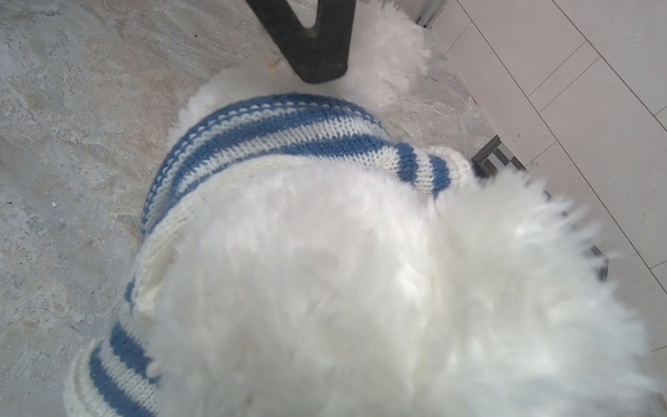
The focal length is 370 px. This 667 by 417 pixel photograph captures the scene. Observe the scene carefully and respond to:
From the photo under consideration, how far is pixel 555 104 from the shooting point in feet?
2.006

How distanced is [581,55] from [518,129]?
0.149 m

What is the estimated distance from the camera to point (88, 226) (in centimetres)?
25.8

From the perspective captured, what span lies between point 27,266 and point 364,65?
22.2cm

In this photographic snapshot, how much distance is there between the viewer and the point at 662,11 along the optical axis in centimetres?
48.7

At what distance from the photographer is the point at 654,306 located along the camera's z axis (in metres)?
0.501

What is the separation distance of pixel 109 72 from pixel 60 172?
0.106m

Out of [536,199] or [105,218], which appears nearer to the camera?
[536,199]

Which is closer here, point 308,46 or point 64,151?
point 308,46

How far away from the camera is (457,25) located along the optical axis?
0.772 m

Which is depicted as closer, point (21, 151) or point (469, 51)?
point (21, 151)

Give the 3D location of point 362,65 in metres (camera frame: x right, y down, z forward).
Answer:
(0.013, -0.055, 0.152)

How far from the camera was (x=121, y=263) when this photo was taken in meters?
0.253

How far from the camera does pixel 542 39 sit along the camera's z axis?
626 mm

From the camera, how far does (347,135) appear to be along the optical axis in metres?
0.133

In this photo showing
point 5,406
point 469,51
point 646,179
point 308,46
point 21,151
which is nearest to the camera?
point 308,46

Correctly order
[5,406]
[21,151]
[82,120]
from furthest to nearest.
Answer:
[82,120] > [21,151] > [5,406]

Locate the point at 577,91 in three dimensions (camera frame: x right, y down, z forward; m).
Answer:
(0.414, -0.183, 0.580)

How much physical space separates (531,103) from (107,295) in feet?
2.256

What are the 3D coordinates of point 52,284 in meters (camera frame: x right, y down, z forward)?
(-0.163, 0.041, 0.232)

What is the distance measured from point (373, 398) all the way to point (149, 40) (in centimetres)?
40.6

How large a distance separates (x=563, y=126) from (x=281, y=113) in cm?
63.8

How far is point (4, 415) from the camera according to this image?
0.193 metres
